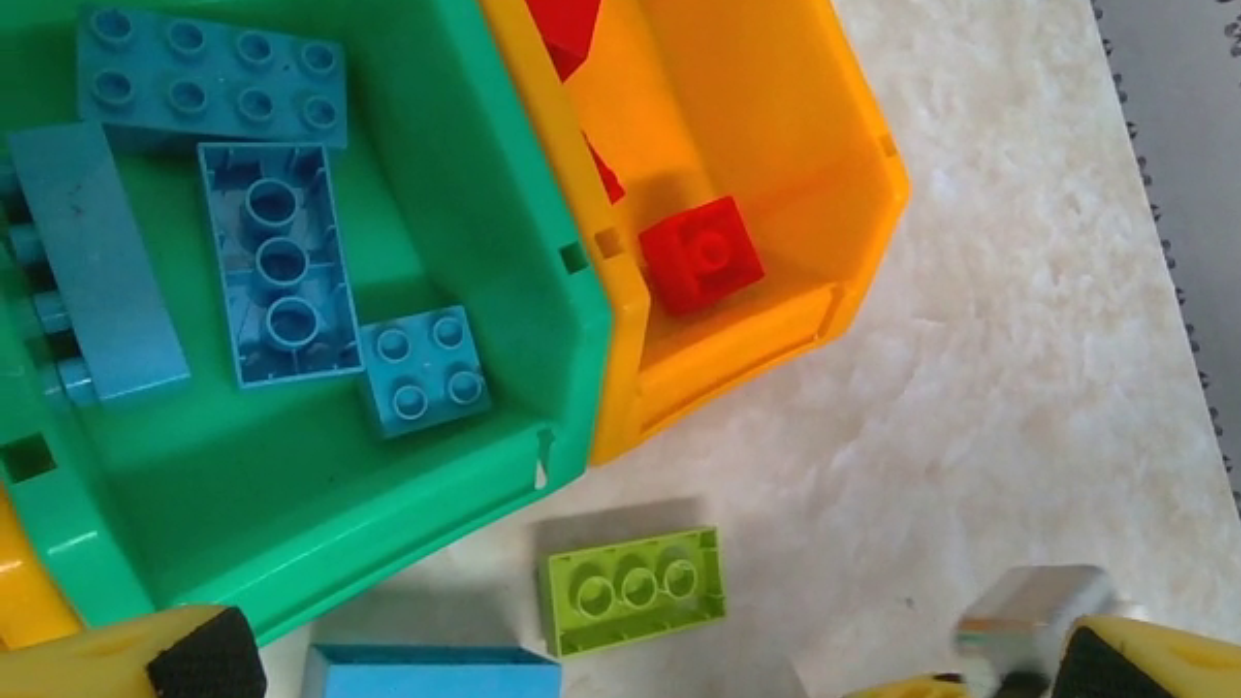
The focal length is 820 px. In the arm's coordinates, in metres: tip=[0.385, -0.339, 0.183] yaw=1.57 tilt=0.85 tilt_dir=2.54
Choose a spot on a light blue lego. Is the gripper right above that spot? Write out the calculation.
Light blue lego: at (292, 316)
Going straight down, the gripper lands at: (369, 585)
Gap right in the image: about -0.023 m
Gap up in the image: about 0.069 m
Image right, in the arm's axes = (cos(yaw), sin(yaw)) = (cos(1.57), sin(1.57)) = (0.001, 1.000)
Image up, in the arm's axes = (-sin(yaw), cos(yaw)) = (-1.000, 0.001)
Move = gap right * image right + gap up * image up = -0.023 * (0.001, 1.000) + 0.069 * (-1.000, 0.001) = (-0.069, -0.023) m
Target = tip + move = (0.385, -0.339) + (-0.069, -0.023) = (0.316, -0.362) m
Distance to move = sqrt((-0.069)^2 + (-0.023)^2) = 0.073 m
Lined up (within 0.02 m)? 0.073 >= 0.02, so no
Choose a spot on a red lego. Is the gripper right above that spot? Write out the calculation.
Red lego: at (698, 255)
Going straight down, the gripper lands at: (369, 585)
Gap right in the image: about 0.105 m
Gap up in the image: about 0.108 m
Image right, in the arm's axes = (cos(yaw), sin(yaw)) = (cos(1.57), sin(1.57)) = (0.001, 1.000)
Image up, in the arm's axes = (-sin(yaw), cos(yaw)) = (-1.000, 0.001)
Move = gap right * image right + gap up * image up = 0.105 * (0.001, 1.000) + 0.108 * (-1.000, 0.001) = (-0.108, 0.105) m
Target = tip + move = (0.385, -0.339) + (-0.108, 0.105) = (0.277, -0.234) m
Distance to move = sqrt((-0.108)^2 + 0.105^2) = 0.151 m
Lined up (within 0.02 m)? 0.151 >= 0.02, so no
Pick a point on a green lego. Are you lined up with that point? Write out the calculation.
Green lego: at (630, 591)
Going straight down, the gripper lands at: (369, 585)
Gap right in the image: about 0.091 m
Gap up in the image: about -0.005 m
Image right, in the arm's axes = (cos(yaw), sin(yaw)) = (cos(1.57), sin(1.57)) = (0.001, 1.000)
Image up, in the arm's axes = (-sin(yaw), cos(yaw)) = (-1.000, 0.001)
Move = gap right * image right + gap up * image up = 0.091 * (0.001, 1.000) + (-0.005) * (-1.000, 0.001) = (0.005, 0.091) m
Target = tip + move = (0.385, -0.339) + (0.005, 0.091) = (0.390, -0.248) m
Distance to move = sqrt(0.005^2 + 0.091^2) = 0.091 m
Lined up (within 0.02 m)? 0.091 >= 0.02, so no
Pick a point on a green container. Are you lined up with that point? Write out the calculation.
Green container: at (457, 215)
Going straight down, the gripper lands at: (369, 585)
Gap right in the image: about 0.013 m
Gap up in the image: about 0.097 m
Image right, in the arm's axes = (cos(yaw), sin(yaw)) = (cos(1.57), sin(1.57)) = (0.001, 1.000)
Image up, in the arm's axes = (-sin(yaw), cos(yaw)) = (-1.000, 0.001)
Move = gap right * image right + gap up * image up = 0.013 * (0.001, 1.000) + 0.097 * (-1.000, 0.001) = (-0.097, 0.013) m
Target = tip + move = (0.385, -0.339) + (-0.097, 0.013) = (0.288, -0.326) m
Distance to move = sqrt((-0.097)^2 + 0.013^2) = 0.098 m
Lined up (within 0.02 m)? 0.098 >= 0.02, so no
